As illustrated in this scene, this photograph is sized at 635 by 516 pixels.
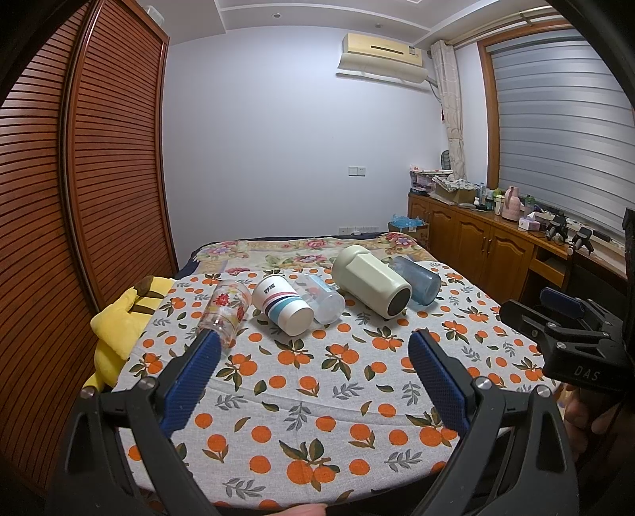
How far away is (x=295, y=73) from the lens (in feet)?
5.64

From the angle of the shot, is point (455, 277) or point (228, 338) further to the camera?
point (455, 277)

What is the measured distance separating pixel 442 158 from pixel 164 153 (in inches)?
110.60

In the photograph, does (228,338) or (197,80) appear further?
(197,80)

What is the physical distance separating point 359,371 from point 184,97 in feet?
8.15

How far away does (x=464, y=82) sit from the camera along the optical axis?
1.51 m

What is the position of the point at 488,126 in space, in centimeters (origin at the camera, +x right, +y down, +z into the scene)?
(148.8, -117.3, 144.3)

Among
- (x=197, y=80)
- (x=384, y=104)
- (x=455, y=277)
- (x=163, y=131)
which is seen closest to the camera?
(x=455, y=277)

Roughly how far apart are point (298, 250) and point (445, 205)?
129.5 centimetres

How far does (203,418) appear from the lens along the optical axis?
0.21 meters

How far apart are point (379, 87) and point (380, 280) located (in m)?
2.36

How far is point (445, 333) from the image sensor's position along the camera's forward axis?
0.35 m

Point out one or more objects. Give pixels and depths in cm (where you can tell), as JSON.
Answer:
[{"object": "clear plastic cup", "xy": [322, 298]}, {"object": "yellow plush", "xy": [119, 322], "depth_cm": 43.2}]

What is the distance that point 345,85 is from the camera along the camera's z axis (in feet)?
6.00

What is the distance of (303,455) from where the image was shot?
180 millimetres

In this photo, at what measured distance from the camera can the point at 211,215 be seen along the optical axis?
2.14 m

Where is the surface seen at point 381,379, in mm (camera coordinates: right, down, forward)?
(83, 145, 272)

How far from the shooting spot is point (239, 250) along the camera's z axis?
1364 millimetres
